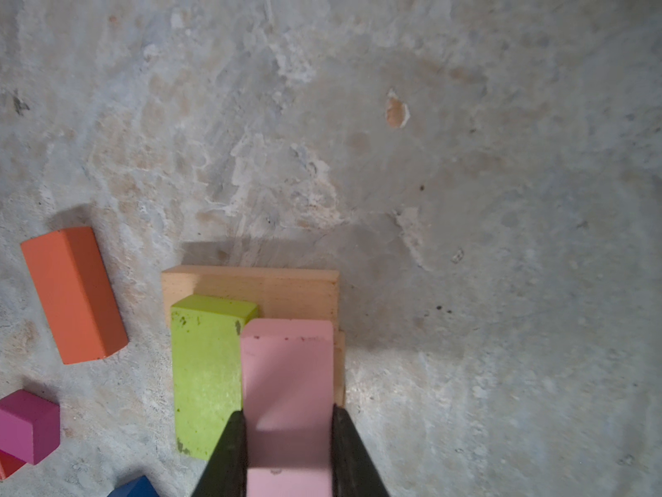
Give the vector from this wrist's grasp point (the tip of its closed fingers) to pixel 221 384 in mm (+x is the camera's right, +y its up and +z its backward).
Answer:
(-26, 9, -7)

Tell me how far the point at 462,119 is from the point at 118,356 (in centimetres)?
18.8

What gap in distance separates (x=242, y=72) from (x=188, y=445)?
142 millimetres

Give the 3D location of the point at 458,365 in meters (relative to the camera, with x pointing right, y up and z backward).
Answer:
(0.050, -0.045, -0.118)

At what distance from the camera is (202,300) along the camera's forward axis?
0.337 ft

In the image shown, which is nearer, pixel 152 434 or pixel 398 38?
pixel 398 38

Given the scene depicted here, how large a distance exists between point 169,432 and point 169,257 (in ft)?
0.302

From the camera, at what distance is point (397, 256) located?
0.114 metres

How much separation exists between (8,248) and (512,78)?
0.244 meters

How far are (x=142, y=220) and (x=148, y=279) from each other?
0.089ft

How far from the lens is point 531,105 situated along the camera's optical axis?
0.344ft

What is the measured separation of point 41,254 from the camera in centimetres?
11.2

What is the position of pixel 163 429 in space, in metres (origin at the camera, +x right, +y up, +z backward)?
(-0.092, -0.093, -0.136)

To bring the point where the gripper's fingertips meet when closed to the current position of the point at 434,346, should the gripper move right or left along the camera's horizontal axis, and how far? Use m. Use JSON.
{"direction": "right", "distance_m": 0.056}

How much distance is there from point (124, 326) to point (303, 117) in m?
0.130

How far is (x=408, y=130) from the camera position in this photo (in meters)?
0.108

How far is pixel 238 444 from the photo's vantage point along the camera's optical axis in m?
0.073

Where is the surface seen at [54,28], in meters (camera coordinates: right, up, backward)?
(-0.123, 0.092, -0.113)

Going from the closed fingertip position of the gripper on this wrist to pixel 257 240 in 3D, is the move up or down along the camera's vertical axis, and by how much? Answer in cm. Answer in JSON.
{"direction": "up", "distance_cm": 6.0}

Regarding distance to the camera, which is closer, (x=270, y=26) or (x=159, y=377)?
(x=270, y=26)

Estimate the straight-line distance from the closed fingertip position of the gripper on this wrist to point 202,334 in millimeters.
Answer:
43

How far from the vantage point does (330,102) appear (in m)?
0.109

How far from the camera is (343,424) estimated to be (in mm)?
82

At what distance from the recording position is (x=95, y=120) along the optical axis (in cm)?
11.7
